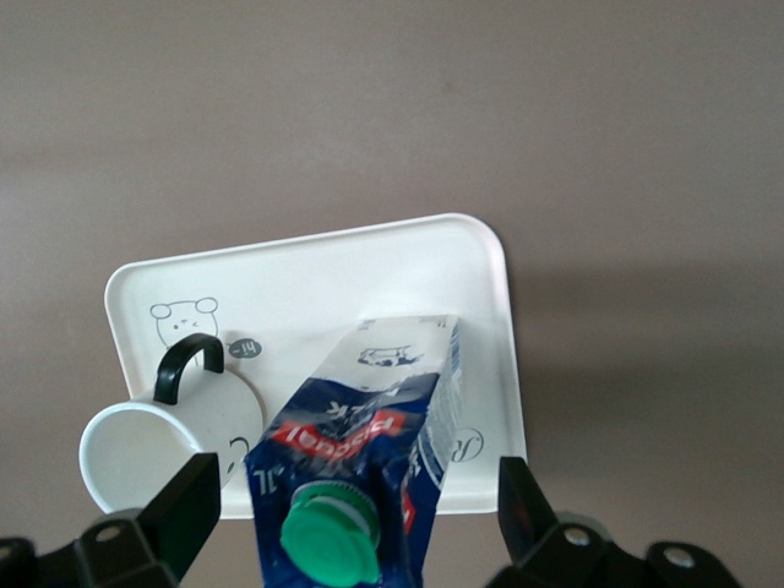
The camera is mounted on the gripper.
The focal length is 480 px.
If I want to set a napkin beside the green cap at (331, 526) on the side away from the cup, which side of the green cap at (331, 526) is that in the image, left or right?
right
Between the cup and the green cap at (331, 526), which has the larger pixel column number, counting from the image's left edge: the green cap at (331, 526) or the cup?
the green cap
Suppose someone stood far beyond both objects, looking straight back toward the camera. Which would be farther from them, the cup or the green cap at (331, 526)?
the green cap
